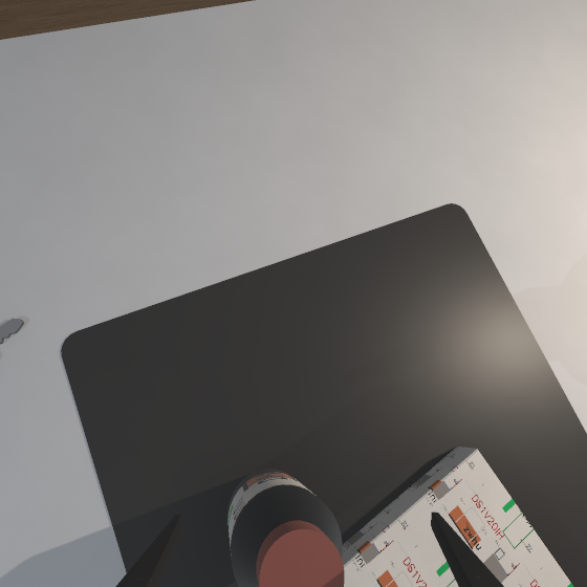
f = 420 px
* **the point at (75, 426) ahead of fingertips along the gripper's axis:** 8.2 cm.
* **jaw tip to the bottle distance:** 1.2 cm.
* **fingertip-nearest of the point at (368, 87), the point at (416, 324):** The point at (416, 324).
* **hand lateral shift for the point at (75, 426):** 13.1 cm left.
